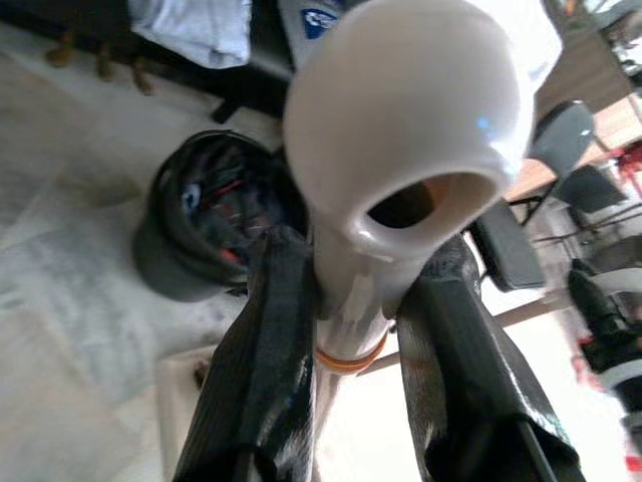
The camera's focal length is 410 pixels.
Query: Tell me the distance between the spot at pixel (115,95) and the spot at pixel (208,210). Answer in m. Leave out the unit.
Result: 0.486
Query: From the camera, how far is the spot at pixel (85,123)? Answer in m. Leave out the unit.
Result: 0.862
Query: Roughly how far is the spot at pixel (85,123) from the spot at pixel (188,174) in the actual scene? Answer in m. Leave out the unit.
Result: 0.389
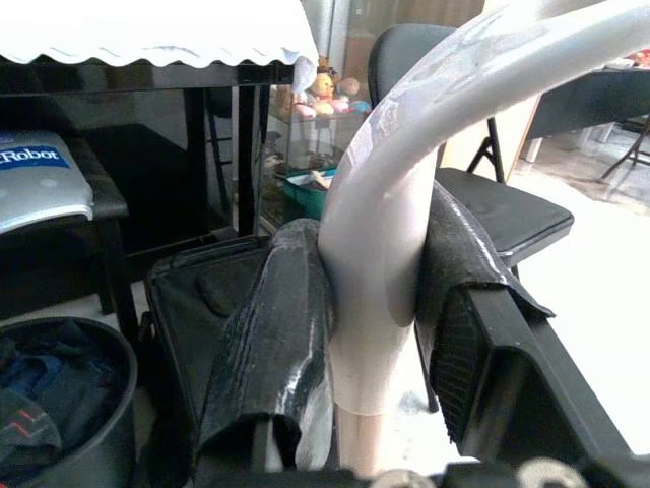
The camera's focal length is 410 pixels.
Query: Tell me the distance between the spot at pixel (370,366) and the spot at pixel (64,196). Answer in m. Leave out the unit.
Result: 0.603
Query: From the camera, how far is the spot at pixel (535,83)? Answer in m. Leave out the unit.
Result: 0.063
Query: Roughly how far is the spot at pixel (535,83) from the spot at pixel (380,238) in the actual scene? Answer in m. Leave out the unit.
Result: 0.034
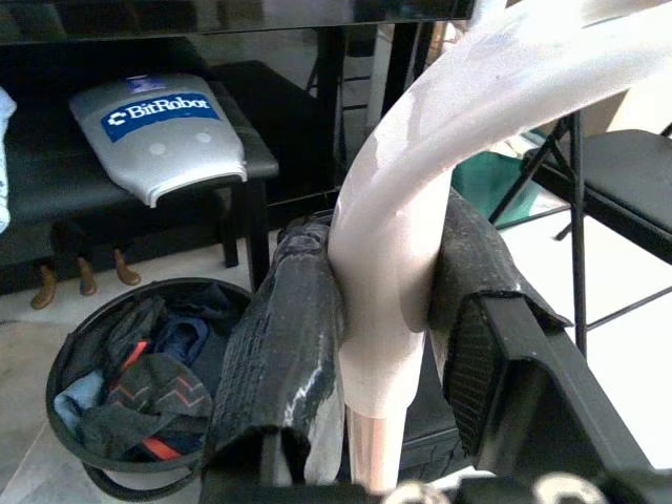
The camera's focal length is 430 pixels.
Query: Tell me the distance between the spot at pixel (126,371) and the spot at pixel (149,397). Answer in m. Leave out the unit.
Result: 0.050
Query: From the camera, how far is the spot at pixel (144,404)? Answer in m. Leave out the unit.
Result: 0.492
Query: Roughly how far is the spot at pixel (171,386) from the spot at pixel (266,80) in the actual scene? Answer in m. Leave out the unit.
Result: 0.632
